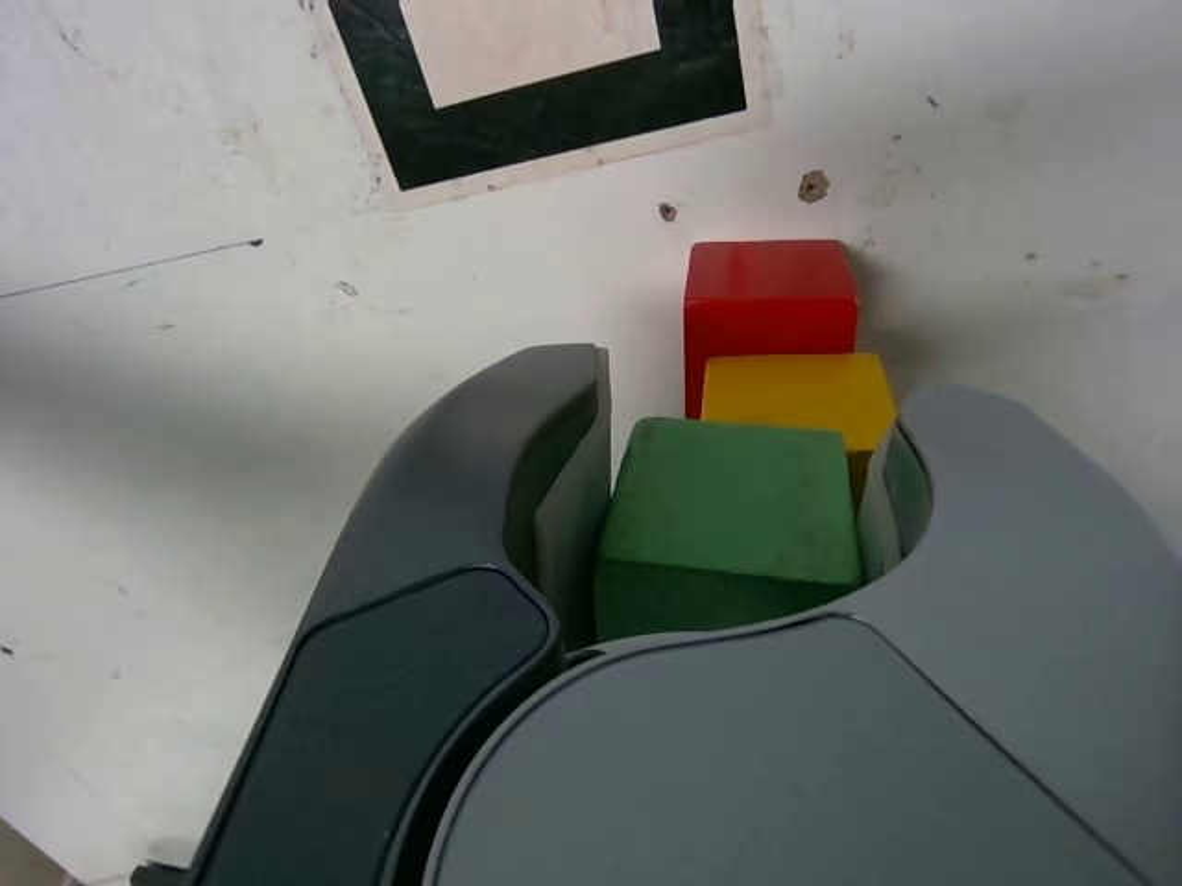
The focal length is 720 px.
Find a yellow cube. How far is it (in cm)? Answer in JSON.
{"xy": [835, 392], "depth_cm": 15.8}
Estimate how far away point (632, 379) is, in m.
0.229
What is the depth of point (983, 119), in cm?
17.2
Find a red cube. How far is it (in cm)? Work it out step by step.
Location: (778, 296)
Edge pixels: (683, 330), (855, 326)
Size in pixels = sqrt((855 - 683)^2 + (330 - 326)^2) = 172 px
True size ≈ 4.0 cm
Distance from the camera = focal length * true size / size in pixels = 720 * 4.0 / 172 = 16.7 cm
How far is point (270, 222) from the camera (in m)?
0.217
